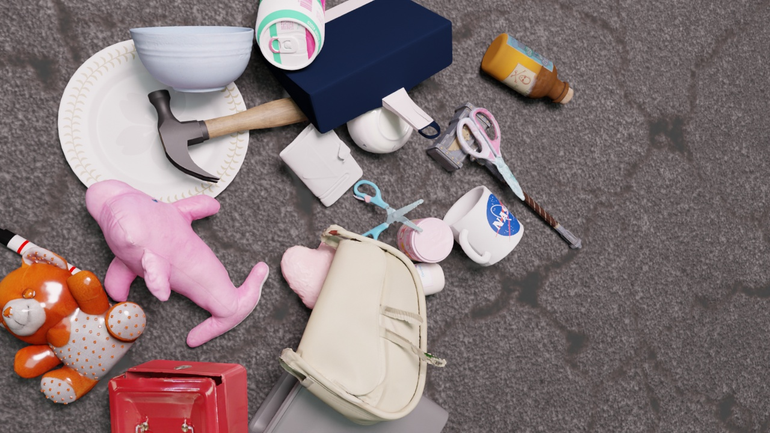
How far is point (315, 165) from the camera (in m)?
0.785
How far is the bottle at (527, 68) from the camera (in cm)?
91.0
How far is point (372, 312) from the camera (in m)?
0.642
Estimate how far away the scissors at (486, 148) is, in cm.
87.2
